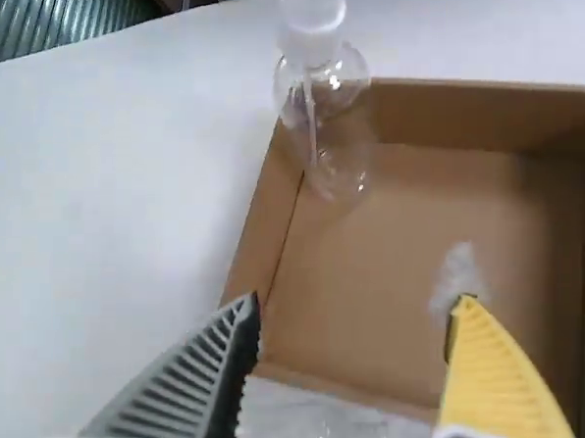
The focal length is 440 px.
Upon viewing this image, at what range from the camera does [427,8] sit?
1.010ft

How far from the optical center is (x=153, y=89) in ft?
1.05

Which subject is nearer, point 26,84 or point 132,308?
point 132,308

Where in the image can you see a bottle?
[323, 113]

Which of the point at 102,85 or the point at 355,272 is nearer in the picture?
the point at 355,272

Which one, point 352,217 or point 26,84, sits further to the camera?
point 26,84

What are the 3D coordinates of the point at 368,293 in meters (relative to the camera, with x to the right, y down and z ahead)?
(0.039, 0.038, 0.227)

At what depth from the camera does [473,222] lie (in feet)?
0.75

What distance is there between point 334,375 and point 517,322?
0.09 m

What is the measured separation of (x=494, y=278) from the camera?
216 mm

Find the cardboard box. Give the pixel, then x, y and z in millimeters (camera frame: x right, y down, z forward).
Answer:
[269,230], at (-12, 6, 237)

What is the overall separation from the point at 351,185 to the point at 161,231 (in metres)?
0.12

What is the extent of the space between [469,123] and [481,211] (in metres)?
0.05

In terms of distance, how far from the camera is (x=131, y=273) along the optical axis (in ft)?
0.86

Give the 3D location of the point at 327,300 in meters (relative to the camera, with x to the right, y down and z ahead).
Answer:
(0.018, 0.043, 0.231)

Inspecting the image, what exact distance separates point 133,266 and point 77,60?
0.19 meters

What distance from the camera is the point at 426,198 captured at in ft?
0.79

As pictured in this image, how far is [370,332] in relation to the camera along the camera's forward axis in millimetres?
221

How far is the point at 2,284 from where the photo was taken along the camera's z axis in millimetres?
280
